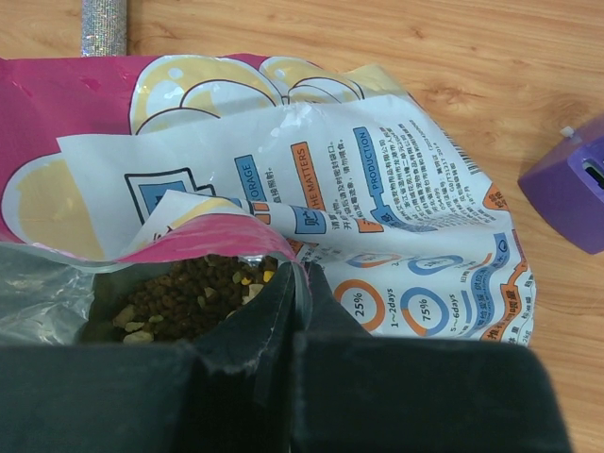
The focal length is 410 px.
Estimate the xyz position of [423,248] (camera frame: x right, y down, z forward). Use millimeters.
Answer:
(50, 9, 164)

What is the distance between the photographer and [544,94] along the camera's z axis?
38.1 cm

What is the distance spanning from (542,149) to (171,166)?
0.36m

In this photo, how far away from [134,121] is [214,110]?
29 mm

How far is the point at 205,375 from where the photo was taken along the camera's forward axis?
0.04 meters

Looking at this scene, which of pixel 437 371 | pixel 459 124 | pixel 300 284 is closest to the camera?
pixel 437 371

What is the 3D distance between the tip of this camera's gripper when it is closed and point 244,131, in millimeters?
57

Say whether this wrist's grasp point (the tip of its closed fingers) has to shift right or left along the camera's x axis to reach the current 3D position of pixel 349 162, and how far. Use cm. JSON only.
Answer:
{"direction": "right", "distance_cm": 2.2}

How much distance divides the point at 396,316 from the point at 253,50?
0.34m

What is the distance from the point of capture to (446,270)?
0.535 feet

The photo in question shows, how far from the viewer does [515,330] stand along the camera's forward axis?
0.542ft

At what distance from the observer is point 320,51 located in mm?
405

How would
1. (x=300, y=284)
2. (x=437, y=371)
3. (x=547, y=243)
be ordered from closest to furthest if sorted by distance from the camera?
(x=437, y=371), (x=300, y=284), (x=547, y=243)

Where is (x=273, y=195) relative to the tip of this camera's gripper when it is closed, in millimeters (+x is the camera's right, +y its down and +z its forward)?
(-9, -29, 9)

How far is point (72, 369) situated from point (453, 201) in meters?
0.16

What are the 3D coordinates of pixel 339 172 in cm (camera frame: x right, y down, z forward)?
(1.5, -2.2, 16.4)

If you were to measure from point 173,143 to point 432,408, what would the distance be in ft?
0.45

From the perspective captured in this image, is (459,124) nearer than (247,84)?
No

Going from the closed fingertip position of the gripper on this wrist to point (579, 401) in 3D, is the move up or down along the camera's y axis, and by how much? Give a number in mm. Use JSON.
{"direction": "down", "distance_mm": 131}

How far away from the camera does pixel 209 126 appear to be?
15.1cm

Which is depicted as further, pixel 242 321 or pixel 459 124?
pixel 459 124

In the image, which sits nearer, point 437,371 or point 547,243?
point 437,371

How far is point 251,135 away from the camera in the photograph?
15.6 centimetres

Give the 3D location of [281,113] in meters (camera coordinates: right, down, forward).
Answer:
(-0.008, -0.044, 0.157)

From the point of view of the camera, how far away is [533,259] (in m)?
0.36

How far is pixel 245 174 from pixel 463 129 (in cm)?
29.6

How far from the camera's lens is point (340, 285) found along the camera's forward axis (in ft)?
0.52
